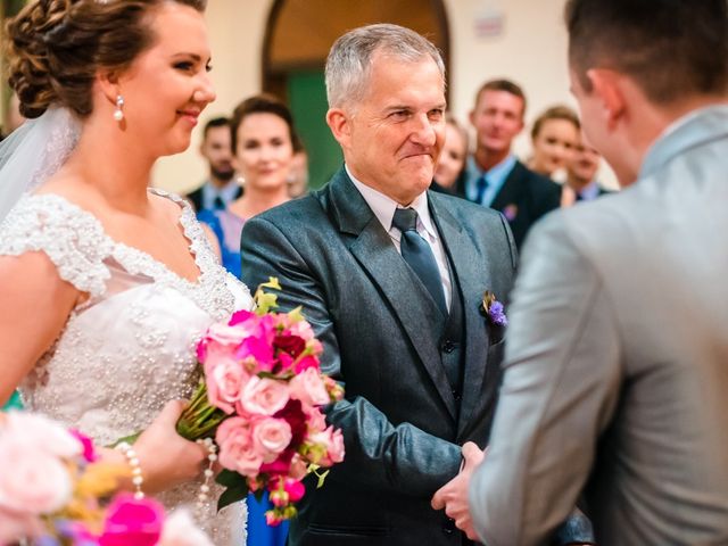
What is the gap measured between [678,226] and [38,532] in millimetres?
944

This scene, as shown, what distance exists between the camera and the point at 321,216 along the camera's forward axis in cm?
256

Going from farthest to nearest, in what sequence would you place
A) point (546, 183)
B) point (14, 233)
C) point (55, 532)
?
point (546, 183), point (14, 233), point (55, 532)

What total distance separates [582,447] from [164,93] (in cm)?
117

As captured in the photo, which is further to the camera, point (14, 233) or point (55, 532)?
point (14, 233)

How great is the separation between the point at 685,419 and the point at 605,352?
0.48 feet

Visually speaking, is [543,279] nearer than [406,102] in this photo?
Yes

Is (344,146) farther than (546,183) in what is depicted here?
No

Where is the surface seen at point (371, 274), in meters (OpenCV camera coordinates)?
(0.02, 0.00, 2.45)

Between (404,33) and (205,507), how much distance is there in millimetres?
1228

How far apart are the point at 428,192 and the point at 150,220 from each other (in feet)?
2.45

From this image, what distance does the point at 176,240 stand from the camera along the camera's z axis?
242 centimetres

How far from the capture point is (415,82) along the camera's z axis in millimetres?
2535

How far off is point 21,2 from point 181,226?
7.60m

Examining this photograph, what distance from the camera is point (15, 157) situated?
7.38 ft

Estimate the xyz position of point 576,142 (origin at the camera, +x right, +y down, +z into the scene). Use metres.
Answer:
(1.31, -0.81, 6.50)

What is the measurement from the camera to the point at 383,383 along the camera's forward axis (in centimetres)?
241

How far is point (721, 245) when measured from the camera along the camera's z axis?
4.76ft

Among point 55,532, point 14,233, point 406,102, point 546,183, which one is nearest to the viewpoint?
point 55,532

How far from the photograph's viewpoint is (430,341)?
243 centimetres

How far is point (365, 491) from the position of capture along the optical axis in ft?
7.93

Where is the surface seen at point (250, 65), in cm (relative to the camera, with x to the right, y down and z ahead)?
(-108, -197, 999)

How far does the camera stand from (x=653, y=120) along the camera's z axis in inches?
61.6
